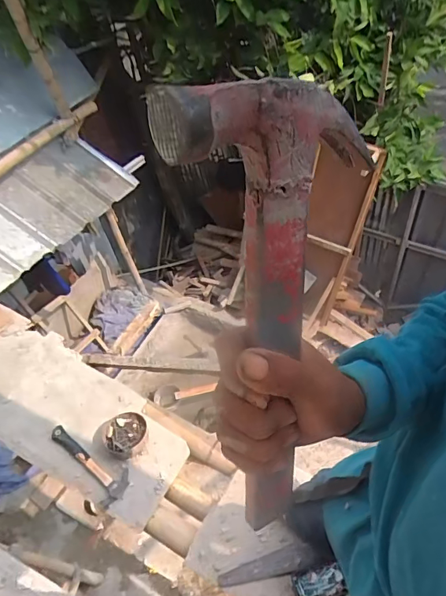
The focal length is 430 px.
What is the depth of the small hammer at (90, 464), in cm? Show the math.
Edges: (60, 425), (103, 511)
Physical span across the line of sight ≈ 31.2 cm
Span in pixels = √((103 − 60)² + (511 − 425)²) = 96 px
Distance from the camera = focal length × physical span ÷ span in pixels = 430 × 31.2 ÷ 96 = 139.8 cm
